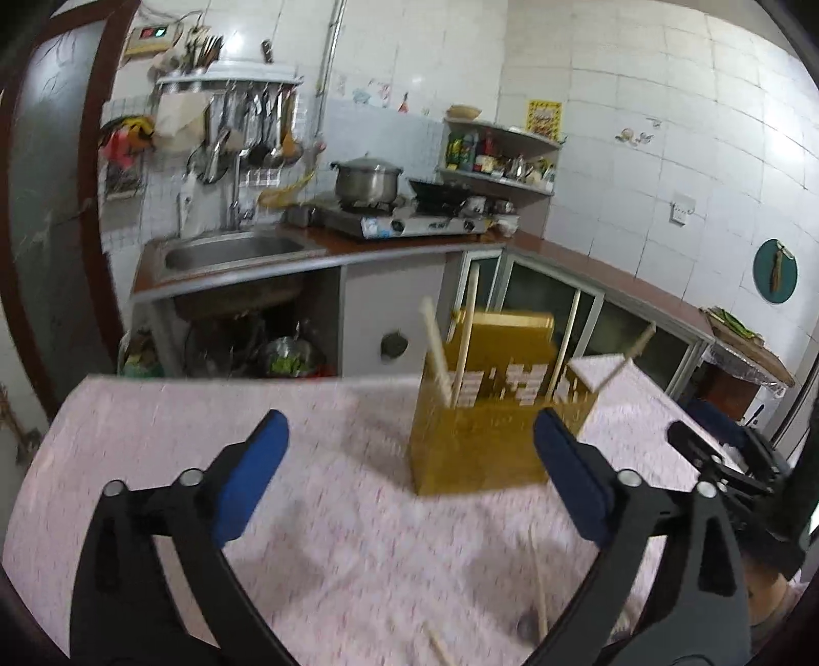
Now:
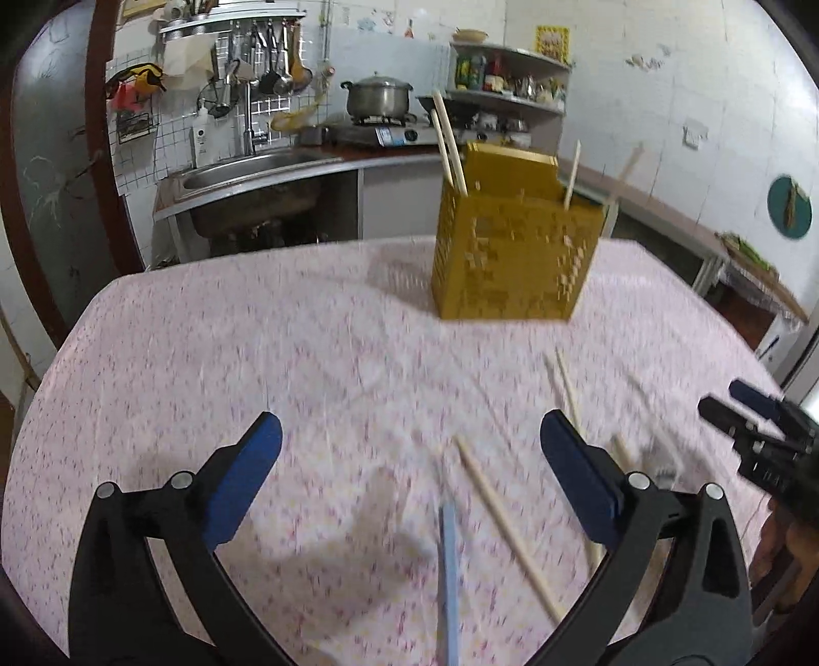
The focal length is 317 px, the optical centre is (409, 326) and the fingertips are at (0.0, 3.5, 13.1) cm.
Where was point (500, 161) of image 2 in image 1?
[490, 332]
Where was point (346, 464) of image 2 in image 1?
[327, 644]
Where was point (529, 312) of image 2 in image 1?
[507, 482]
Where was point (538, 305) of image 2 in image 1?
[517, 477]
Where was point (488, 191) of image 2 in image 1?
[473, 379]
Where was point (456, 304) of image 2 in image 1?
[434, 483]
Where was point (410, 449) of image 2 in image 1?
[383, 636]
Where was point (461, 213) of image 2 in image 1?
[442, 422]
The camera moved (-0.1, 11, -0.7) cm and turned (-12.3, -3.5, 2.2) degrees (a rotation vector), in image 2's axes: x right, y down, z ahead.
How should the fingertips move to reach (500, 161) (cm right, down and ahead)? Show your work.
Same point in image 1: (490, 332)
Lens distortion: too large to triangulate
Depth ≈ 28.0 cm
Right of the camera ≈ 9.3 cm
Down from the camera ≈ -16.7 cm
Offset = (right, down, depth) − fingertips = (9.3, -16.7, 28.0) − (0.0, 3.5, 13.1) = (9.3, -20.2, 14.9) cm
Would closing now pinch that exact spot? no
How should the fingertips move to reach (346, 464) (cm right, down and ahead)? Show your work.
Same point in image 1: (327, 644)
Lens distortion: too large to triangulate
Depth ≈ 19.0 cm
Right of the camera ≈ -4.1 cm
Down from the camera ≈ 9.0 cm
Offset = (right, down, depth) − fingertips = (-4.1, 9.0, 19.0) − (0.0, 3.5, 13.1) = (-4.1, 5.5, 5.9) cm
Would closing now pinch that exact spot? no
